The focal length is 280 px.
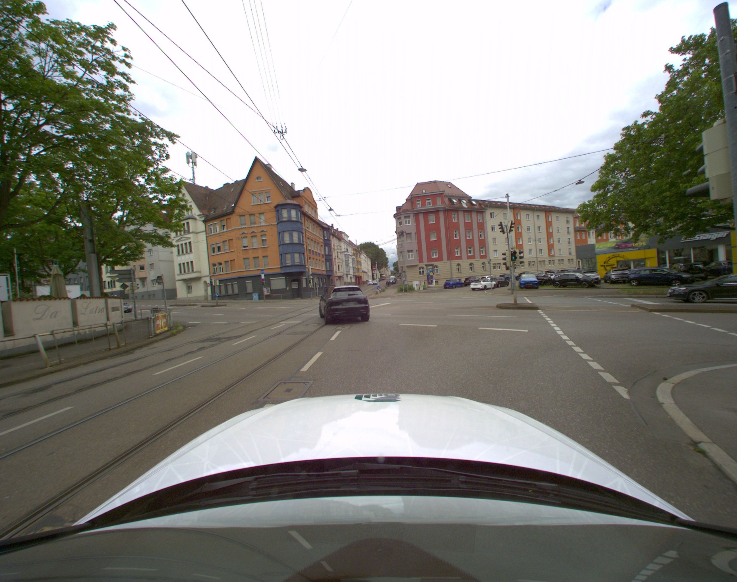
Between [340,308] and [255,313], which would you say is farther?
[255,313]

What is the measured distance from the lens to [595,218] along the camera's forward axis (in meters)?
21.7

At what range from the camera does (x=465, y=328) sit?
953 centimetres

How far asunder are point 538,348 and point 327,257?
182 ft

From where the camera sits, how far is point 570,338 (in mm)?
7681

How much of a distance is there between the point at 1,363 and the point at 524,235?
71.7 meters

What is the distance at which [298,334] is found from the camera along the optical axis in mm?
9762

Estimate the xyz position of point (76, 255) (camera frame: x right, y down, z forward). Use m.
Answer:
(-30.32, -3.41, 28.19)

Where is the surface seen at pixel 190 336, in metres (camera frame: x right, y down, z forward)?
(-7.99, 2.01, 12.01)

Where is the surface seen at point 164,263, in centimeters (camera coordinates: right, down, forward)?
(-4106, -502, 5409)

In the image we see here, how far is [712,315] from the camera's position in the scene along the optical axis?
10348mm

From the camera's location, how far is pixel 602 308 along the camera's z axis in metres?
13.5

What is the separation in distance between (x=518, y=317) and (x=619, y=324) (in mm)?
3208

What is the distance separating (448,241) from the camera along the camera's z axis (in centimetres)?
5304

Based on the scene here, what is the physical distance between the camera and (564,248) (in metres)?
68.7

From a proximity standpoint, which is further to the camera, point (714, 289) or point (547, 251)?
point (547, 251)

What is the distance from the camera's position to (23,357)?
9222 mm

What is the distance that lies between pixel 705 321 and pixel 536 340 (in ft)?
23.3

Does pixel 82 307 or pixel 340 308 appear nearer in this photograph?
pixel 340 308

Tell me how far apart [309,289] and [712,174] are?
153 ft

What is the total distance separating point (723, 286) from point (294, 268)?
40.7 meters

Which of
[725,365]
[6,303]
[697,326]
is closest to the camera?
[725,365]

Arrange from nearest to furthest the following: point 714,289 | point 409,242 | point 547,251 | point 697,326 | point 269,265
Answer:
point 697,326 → point 714,289 → point 269,265 → point 409,242 → point 547,251
